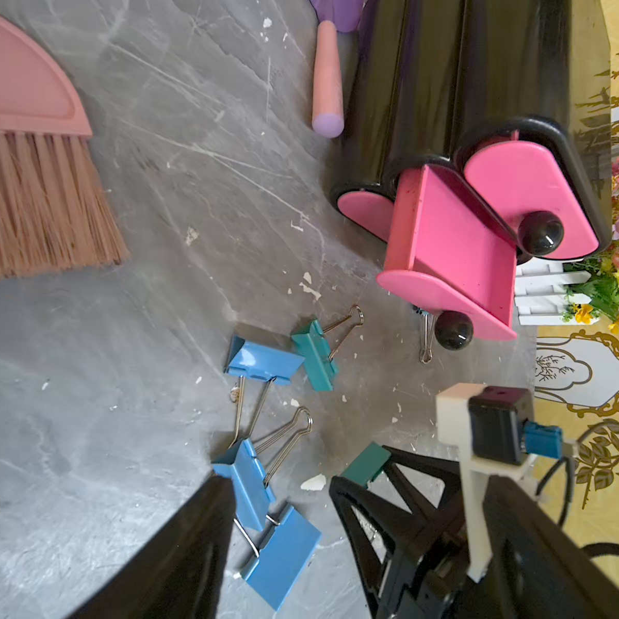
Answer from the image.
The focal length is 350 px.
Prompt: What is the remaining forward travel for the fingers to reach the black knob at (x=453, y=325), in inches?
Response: about 6.7 inches

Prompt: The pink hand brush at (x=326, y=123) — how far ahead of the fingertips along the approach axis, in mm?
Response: about 237 millimeters

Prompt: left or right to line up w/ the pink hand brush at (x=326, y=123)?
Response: left

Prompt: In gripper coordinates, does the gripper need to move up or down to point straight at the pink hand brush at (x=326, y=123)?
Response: up

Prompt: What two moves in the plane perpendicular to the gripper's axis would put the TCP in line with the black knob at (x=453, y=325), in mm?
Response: 77 millimeters right and 50 millimeters down

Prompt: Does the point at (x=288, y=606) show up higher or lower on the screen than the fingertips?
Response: lower

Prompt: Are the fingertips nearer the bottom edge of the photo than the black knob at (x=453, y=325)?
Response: yes

